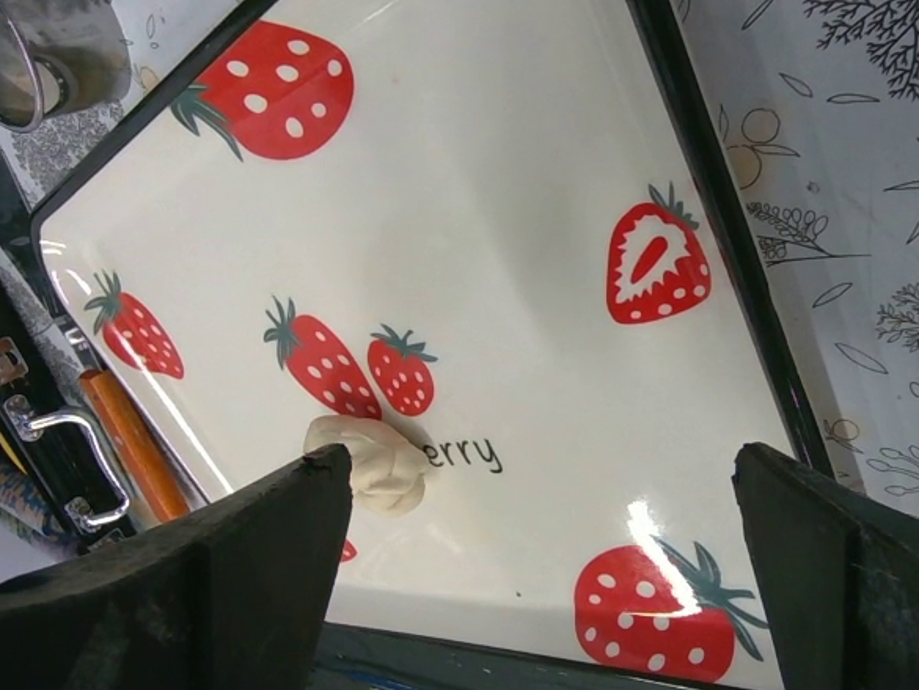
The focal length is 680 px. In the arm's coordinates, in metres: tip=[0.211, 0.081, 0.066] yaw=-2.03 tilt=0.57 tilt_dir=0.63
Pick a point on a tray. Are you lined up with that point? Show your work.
Tray: pixel (399, 173)
Spot straight below the gripper: (650, 327)
Error right in the image ~ -0.084 m
Error up in the image ~ 0.031 m
Image right, in the arm's axes = (cos(yaw), sin(yaw)) = (cos(-2.03), sin(-2.03)) = (-0.443, -0.896)
Image up, in the arm's axes = (-sin(yaw), cos(yaw)) = (0.896, -0.443)
Move = error right * image right + error up * image up = -0.084 * (-0.443, -0.896) + 0.031 * (0.896, -0.443) = (0.065, 0.062) m
Target = tip + move = (0.211, 0.081) + (0.065, 0.062) = (0.276, 0.143) m
Distance to move = sqrt(0.065**2 + 0.062**2) = 0.090 m
Lined up (within 0.02 m)? 0.090 >= 0.02, so no
